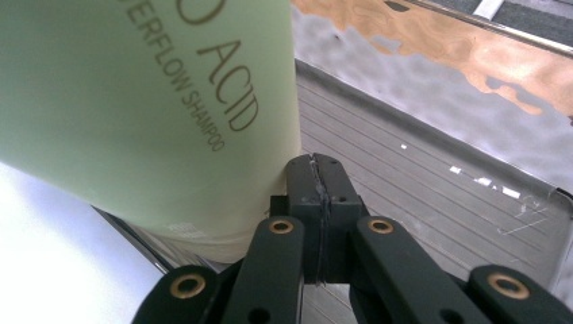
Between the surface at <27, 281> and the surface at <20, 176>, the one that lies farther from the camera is the surface at <20, 176>.
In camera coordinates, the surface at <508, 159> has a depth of 17.0 cm.
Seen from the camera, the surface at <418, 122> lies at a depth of 19.0 cm.
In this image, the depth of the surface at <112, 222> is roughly 17.7 cm.
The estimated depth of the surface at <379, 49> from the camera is 16.9 cm.
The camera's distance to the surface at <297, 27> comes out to 19.7 cm.
